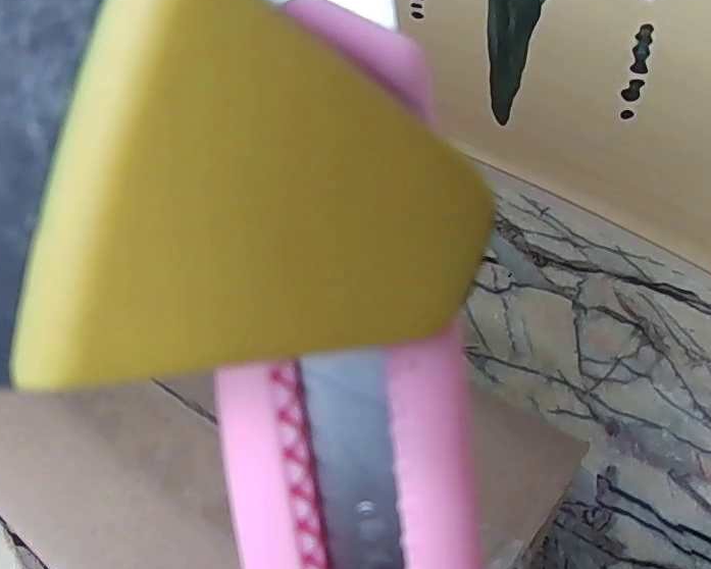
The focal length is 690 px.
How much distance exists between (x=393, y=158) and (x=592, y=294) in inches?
17.29

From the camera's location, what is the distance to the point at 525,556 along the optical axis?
0.179 metres

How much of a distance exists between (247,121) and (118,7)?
0.013m

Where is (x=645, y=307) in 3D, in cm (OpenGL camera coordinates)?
(20.4, -1.3, -45.4)

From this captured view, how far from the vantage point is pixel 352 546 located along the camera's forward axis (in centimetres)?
6.9

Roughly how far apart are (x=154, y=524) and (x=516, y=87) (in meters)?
0.447

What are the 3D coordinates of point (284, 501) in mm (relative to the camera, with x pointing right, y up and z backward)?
(-8, -22, -69)

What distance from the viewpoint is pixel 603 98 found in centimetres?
47.6

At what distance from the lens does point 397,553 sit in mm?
68

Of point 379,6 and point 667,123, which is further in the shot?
point 667,123

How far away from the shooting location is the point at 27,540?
18.2 cm

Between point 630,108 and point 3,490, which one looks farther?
point 630,108

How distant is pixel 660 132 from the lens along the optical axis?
458 millimetres

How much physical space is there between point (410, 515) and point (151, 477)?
0.146 metres

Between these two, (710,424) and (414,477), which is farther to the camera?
(710,424)

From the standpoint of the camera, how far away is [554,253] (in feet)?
1.616

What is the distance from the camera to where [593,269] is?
481mm

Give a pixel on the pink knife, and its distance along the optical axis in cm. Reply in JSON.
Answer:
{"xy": [356, 514], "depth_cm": 6.9}
